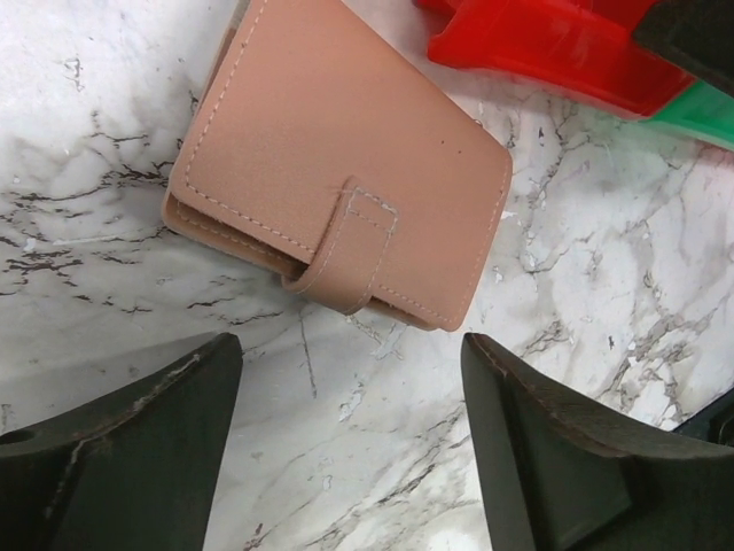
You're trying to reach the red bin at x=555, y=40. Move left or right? right
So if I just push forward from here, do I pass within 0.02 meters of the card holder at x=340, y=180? no
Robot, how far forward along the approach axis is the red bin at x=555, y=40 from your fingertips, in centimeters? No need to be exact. about 7 centimeters
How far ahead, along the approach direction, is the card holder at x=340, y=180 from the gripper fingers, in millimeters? about 27 millimeters
